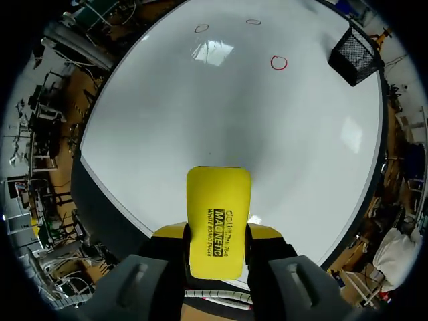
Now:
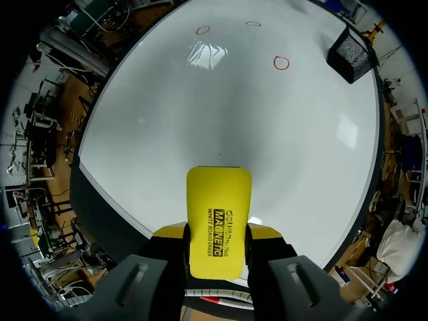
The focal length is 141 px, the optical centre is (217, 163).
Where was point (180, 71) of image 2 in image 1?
[183, 68]
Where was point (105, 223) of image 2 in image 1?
[104, 217]
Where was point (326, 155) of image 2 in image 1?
[326, 157]
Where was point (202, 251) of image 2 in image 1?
moved
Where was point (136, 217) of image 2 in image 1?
[134, 211]
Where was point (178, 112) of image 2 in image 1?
[180, 108]
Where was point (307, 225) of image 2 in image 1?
[304, 226]
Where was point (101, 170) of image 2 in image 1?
[102, 164]
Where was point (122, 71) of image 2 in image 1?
[125, 66]
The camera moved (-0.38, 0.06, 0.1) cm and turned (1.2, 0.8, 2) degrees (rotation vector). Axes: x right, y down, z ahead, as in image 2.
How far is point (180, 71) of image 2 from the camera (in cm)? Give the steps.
In image 1: (183, 68)
Lens distortion: too large to triangulate
Estimated depth ≈ 18.8 cm
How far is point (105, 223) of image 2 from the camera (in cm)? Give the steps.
In image 1: (104, 217)
Lens distortion: too large to triangulate
Estimated depth ≈ 20.5 cm
